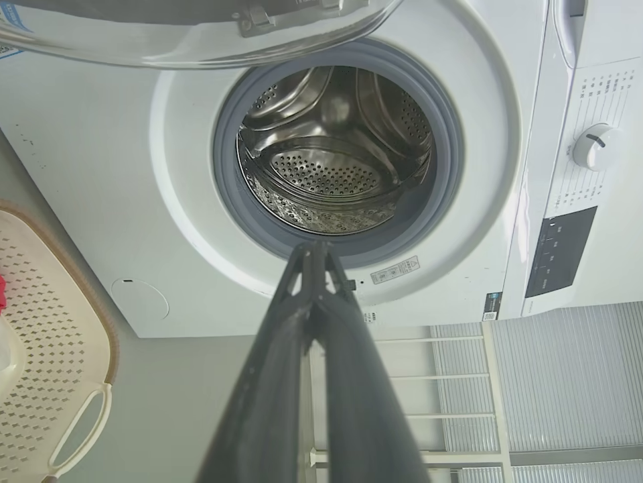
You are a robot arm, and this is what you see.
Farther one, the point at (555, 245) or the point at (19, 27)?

The point at (555, 245) is farther.

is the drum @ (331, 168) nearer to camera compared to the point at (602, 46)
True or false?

False

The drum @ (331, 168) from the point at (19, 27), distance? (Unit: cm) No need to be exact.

Close to 60 centimetres.

